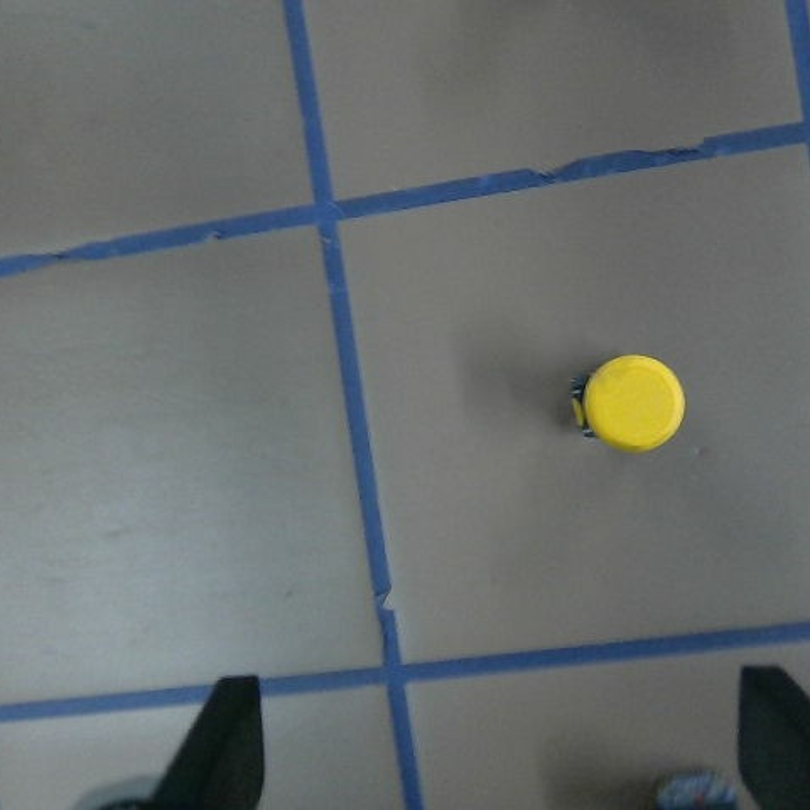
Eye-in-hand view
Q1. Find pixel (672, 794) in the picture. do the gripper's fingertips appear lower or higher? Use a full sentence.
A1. In the picture, the gripper's fingertips appear higher than pixel (672, 794).

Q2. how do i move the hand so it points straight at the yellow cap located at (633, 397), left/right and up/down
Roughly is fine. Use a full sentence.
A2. The horizontal and vertical correction to target the yellow cap located at (633, 397) is 65mm right and 44mm up.

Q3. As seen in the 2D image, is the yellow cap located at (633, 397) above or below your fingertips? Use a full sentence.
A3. In the 2D image, the yellow cap located at (633, 397) is above the fingertips.

